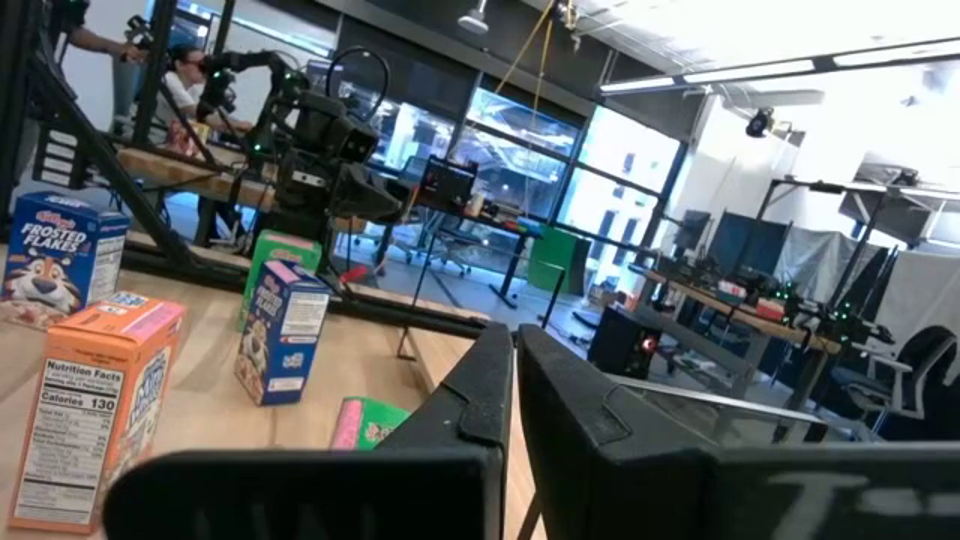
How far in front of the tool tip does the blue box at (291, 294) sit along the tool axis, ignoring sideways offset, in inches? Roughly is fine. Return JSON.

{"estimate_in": 11}

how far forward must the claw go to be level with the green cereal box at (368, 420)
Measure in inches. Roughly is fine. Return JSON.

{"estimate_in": 5}

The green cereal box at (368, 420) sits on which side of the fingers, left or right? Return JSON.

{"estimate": "left"}

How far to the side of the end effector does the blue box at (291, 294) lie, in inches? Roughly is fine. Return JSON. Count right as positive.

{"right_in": -6}

